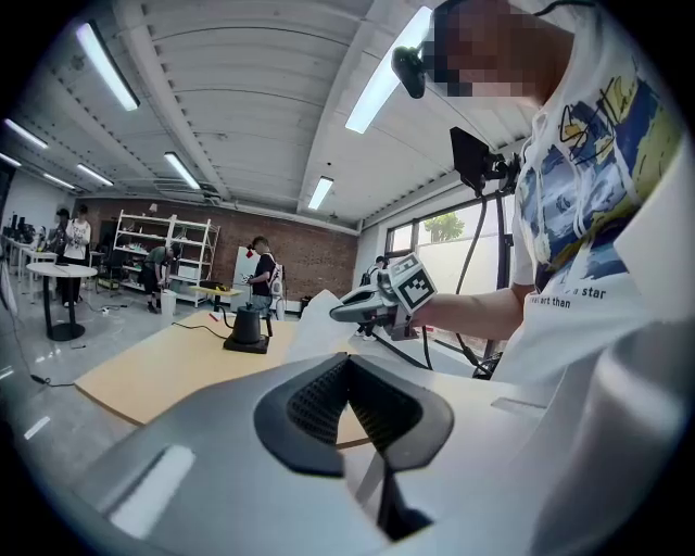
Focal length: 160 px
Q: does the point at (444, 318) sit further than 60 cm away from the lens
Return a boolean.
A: false
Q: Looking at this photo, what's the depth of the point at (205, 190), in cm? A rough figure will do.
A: 284 cm
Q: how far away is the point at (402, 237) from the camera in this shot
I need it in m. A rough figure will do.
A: 3.54 m
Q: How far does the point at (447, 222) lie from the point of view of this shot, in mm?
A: 2440 mm
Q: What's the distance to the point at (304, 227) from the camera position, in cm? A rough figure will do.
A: 428 cm
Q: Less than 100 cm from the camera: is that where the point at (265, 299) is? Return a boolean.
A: false
